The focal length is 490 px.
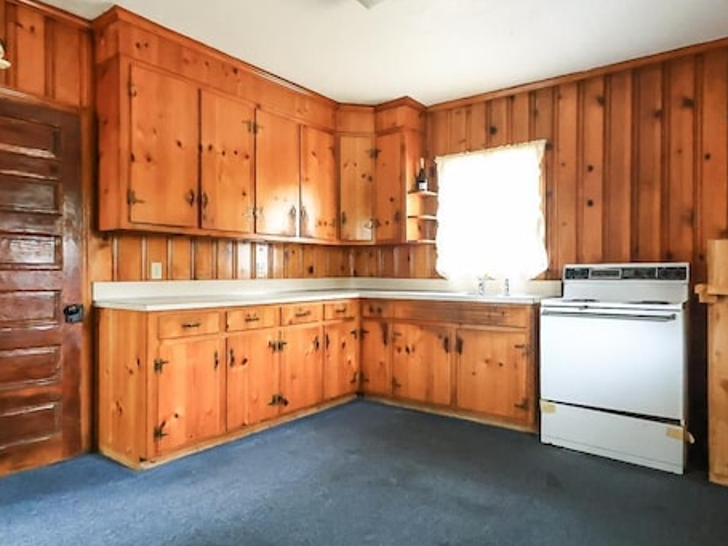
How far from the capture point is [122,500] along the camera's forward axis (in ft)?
7.88

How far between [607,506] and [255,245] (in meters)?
2.98

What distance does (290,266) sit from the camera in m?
4.36

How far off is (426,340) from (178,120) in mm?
2364

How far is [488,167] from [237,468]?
2917 millimetres

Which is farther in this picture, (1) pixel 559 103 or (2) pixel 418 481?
(1) pixel 559 103

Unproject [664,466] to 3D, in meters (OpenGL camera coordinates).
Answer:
(1.66, -1.07, -2.66)

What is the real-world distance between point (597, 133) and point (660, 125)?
0.40 meters

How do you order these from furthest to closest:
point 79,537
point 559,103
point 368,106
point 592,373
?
point 368,106 > point 559,103 > point 592,373 > point 79,537

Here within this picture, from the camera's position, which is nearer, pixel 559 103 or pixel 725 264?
pixel 725 264

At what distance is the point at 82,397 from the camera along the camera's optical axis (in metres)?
3.00

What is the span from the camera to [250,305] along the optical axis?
3280mm

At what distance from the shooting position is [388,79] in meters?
3.79

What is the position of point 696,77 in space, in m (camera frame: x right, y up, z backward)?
(2.21, 1.29, -3.12)

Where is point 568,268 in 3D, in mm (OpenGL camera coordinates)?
(1473, 36, -3451)

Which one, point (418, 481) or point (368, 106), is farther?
point (368, 106)

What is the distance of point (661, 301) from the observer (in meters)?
3.03

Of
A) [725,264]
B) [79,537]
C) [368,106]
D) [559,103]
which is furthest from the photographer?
[368,106]

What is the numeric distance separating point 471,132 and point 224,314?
2.55 m

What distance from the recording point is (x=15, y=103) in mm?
2725

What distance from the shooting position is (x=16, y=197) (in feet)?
8.93

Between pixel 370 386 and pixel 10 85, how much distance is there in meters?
3.17

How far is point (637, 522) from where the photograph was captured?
2.12 m
